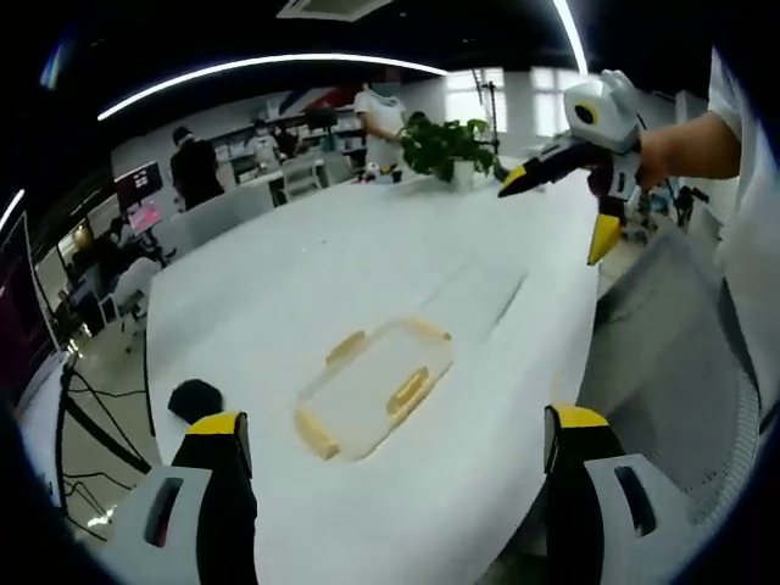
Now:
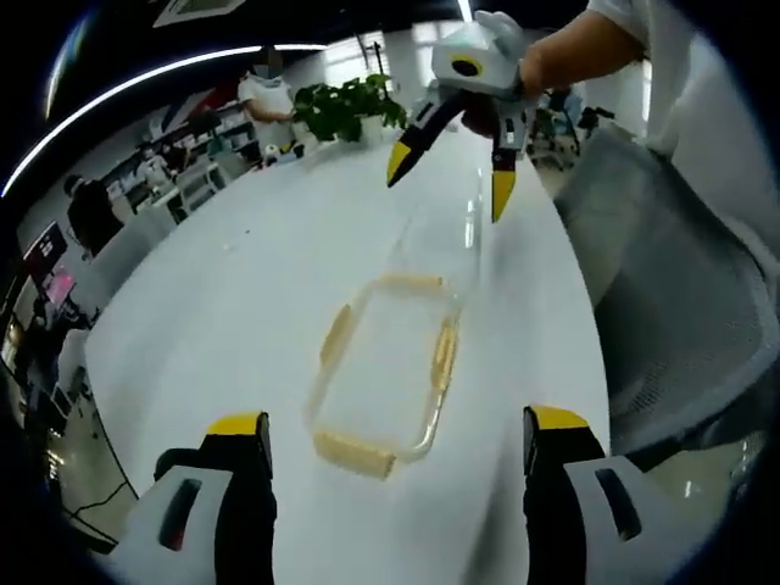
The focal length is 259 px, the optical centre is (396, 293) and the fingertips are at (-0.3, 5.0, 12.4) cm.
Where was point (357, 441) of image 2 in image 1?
[320, 427]
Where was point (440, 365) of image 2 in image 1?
[400, 400]
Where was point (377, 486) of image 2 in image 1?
[317, 463]
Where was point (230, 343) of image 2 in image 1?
[272, 327]
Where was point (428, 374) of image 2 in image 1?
[385, 404]
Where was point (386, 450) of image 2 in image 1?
[335, 440]
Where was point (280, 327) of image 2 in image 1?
[313, 329]
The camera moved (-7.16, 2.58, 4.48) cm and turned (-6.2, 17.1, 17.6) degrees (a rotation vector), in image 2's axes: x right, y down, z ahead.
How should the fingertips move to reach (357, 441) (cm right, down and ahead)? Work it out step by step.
Same point in image 1: (320, 427)
Lens distortion: large, but it has little effect on this depth
Without the rotation = (320, 427) rotated by (6.2, -17.1, -17.6) degrees = (279, 436)
Shift in x = 279 − 357 = -78 px
Pixels from centre = 279 − 396 = -117 px
Depth = (focal length × move right − pixels from centre × move ahead) ÷ shift = (259 × (-7.16) − (-117) × 4.48) ÷ (-78) = (-1854.44 − (-524.16)) ÷ (-78) = -1330.28 ÷ (-78) = 17.1 cm
Right of the camera ≈ -2.9 cm
Down from the camera ≈ 11.1 cm
From the fingertips = (right, down, depth) − fingertips = (-2.9, 11.1, 17.1) − (-0.3, 5.0, 12.4) = (-2.6, 6.1, 4.7) cm
Would the fingertips close on that exact spot? no
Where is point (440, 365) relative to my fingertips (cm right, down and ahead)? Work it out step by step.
Same point in image 1: (400, 400)
Lens distortion: small
Without the rotation = (400, 400) rotated by (6.2, -17.1, -17.6) degrees = (351, 376)
Shift in x = 351 − 440 = -89 px
Pixels from centre = 351 − 396 = -45 px
Depth = (focal length × move right − pixels from centre × move ahead) ÷ shift = (259 × (-7.16) − (-45) × 4.48) ÷ (-89) = (-1854.44 − (-201.6)) ÷ (-89) = -1652.84 ÷ (-89) = 18.6 cm
Right of the camera ≈ 3.3 cm
Down from the camera ≈ 5.3 cm
From the fingertips = (right, down, depth) − fingertips = (3.3, 5.3, 18.6) − (-0.3, 5.0, 12.4) = (3.6, 0.3, 6.2) cm
Would the fingertips close on that exact spot? no
